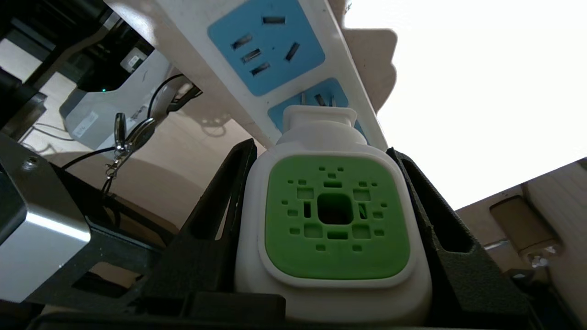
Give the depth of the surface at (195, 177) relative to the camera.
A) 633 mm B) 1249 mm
B)
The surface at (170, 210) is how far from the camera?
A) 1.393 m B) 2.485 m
A)
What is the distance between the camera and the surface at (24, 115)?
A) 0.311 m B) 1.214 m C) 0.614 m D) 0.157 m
A)
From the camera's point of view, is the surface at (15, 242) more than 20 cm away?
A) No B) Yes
B)
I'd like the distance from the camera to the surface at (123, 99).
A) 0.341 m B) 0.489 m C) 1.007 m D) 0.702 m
D)
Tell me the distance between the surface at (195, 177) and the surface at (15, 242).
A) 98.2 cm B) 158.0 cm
A)
